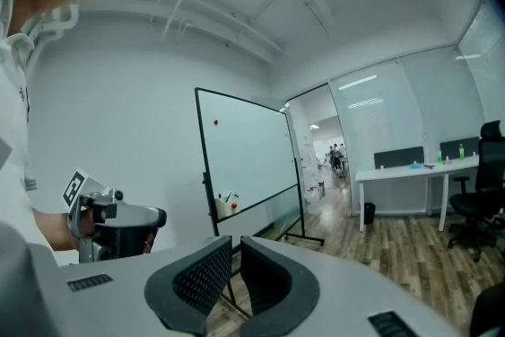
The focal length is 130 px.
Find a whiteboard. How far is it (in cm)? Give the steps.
Pixel: (248, 151)
Edges: (240, 100), (256, 203)
Span in pixels = √((256 - 240)² + (203 - 100)²) = 104 px
True span ≈ 87.7 cm
Distance from the camera = focal length × true span / span in pixels = 130 × 87.7 / 104 = 109.6 cm
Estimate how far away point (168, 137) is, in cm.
135.3
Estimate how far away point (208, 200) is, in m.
0.815
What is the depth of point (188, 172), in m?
1.467
